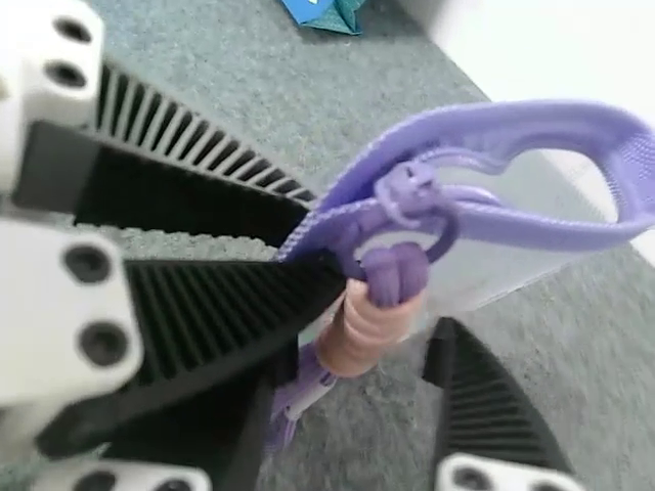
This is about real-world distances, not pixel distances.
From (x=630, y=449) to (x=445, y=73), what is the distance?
0.380 metres

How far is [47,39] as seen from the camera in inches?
2.93

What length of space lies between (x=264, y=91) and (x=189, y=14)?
0.120 metres

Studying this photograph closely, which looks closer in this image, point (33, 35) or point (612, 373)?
point (33, 35)

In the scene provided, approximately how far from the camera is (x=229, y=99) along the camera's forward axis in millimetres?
398

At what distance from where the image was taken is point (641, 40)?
1.178 ft

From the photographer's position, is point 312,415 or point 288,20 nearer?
point 312,415

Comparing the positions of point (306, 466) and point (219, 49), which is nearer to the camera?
point (306, 466)

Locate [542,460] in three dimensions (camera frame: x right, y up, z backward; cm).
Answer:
(3.6, -3.8, -8.1)

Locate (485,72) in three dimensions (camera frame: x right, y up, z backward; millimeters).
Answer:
(154, 182, -483)

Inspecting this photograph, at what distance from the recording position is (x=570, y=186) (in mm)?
442

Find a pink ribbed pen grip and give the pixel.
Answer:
(363,332)

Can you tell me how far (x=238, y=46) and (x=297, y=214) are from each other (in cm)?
38.9

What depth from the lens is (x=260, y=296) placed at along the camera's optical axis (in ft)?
0.295

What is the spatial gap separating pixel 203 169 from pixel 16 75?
1.31 inches

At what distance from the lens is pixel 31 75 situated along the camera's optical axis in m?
0.068

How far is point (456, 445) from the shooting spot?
0.086m

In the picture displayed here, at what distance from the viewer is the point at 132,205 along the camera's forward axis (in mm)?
88
